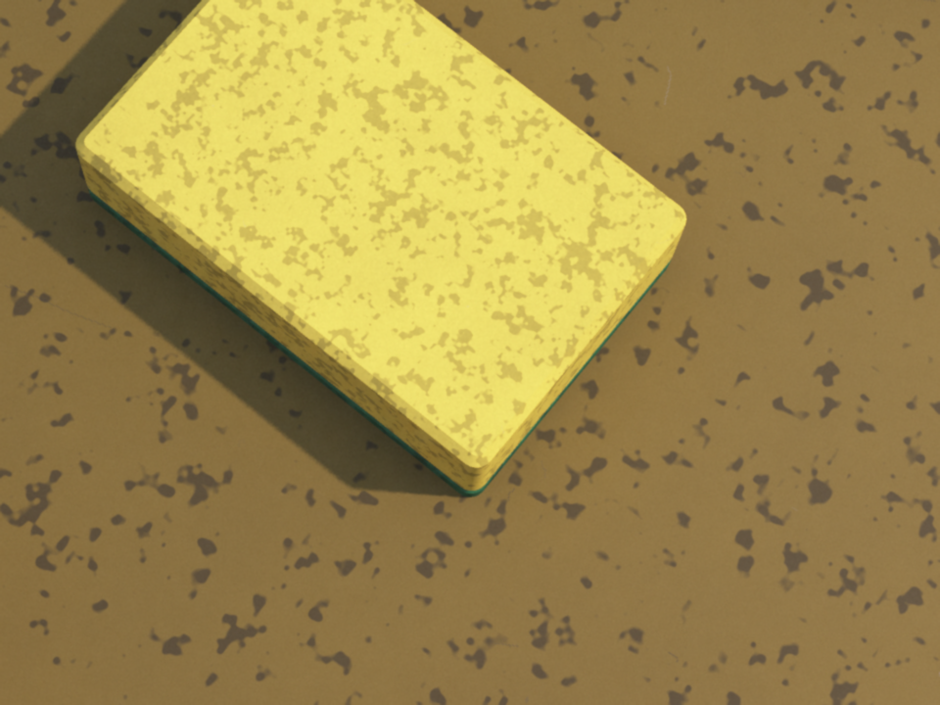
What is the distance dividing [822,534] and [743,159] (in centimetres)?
8.7

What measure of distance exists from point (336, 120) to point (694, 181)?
0.09 metres

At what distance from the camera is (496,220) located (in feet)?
1.82

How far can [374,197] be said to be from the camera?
0.55m

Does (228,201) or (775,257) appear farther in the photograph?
(775,257)

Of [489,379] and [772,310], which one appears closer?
[489,379]

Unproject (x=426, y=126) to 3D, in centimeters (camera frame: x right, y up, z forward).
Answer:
(-0.9, 4.8, 55.9)

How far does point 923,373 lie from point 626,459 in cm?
7.0

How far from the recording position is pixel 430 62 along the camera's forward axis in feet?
1.85

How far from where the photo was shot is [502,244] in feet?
1.81

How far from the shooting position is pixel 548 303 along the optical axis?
1.804 ft

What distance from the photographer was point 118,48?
0.59 metres

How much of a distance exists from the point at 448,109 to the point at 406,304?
44 mm

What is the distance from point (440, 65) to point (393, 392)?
2.86 inches

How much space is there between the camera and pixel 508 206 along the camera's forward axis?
55.5cm

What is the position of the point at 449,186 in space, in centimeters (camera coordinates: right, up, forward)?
(-0.4, 3.5, 55.6)

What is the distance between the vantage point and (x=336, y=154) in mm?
556

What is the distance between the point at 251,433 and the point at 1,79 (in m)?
0.10

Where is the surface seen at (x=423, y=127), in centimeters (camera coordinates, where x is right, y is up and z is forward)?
(-1.0, 4.8, 55.9)

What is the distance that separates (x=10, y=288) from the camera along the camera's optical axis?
580 millimetres
